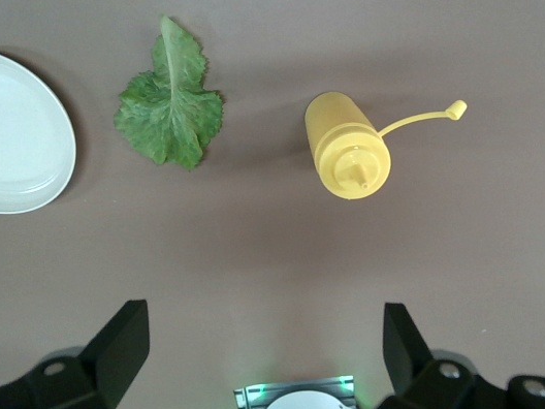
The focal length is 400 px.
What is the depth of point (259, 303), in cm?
58.8
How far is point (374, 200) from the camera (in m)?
0.534
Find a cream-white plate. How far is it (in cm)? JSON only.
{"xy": [20, 144], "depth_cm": 47.9}
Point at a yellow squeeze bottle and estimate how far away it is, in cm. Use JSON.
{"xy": [350, 150], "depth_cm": 32.6}
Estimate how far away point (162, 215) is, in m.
0.528
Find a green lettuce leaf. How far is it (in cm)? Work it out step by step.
Location: (168, 118)
Endpoints: (145, 156), (200, 54)
Apparent size = sqrt((200 - 145)**2 + (156 - 54)**2) = 116 px
Real size ~ 14.1 cm
Depth = focal length * real size / apparent size = 400 * 14.1 / 116 = 48.6 cm
